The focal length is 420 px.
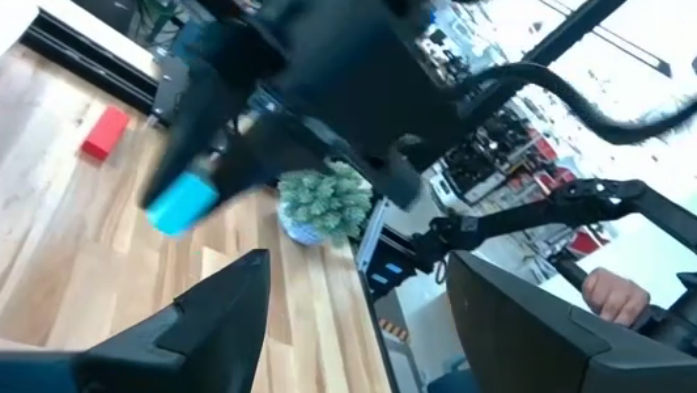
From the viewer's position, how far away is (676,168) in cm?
333.5

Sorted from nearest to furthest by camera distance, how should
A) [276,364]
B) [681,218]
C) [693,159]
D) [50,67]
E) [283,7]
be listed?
[283,7]
[276,364]
[50,67]
[681,218]
[693,159]

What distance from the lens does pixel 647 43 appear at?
348.8cm

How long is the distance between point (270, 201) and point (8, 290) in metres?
0.410

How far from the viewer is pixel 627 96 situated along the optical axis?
359.2 cm

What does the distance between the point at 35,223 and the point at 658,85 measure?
4209 millimetres

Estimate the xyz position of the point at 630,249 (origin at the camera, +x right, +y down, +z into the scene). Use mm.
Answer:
(2081, 392, 3206)

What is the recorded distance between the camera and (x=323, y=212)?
1.980 feet

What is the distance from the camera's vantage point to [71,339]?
329 millimetres

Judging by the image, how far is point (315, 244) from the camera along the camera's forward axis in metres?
0.671

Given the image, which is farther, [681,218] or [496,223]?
[496,223]

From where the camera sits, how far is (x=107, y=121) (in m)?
0.511

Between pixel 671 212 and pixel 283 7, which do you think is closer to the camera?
pixel 283 7

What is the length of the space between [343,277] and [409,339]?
212.5 cm

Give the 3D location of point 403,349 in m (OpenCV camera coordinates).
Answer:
(0.308, 0.866, 2.419)

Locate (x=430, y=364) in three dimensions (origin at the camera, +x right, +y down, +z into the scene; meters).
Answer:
(0.481, 0.989, 2.510)

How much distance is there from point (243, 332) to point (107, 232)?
411 mm

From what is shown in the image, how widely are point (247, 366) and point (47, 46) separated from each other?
23.94 inches

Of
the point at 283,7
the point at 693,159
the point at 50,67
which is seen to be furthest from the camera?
the point at 693,159

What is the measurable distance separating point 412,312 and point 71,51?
9.070 ft

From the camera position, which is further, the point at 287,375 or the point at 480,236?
the point at 480,236

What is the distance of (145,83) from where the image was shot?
618 millimetres

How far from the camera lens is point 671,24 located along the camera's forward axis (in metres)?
3.400
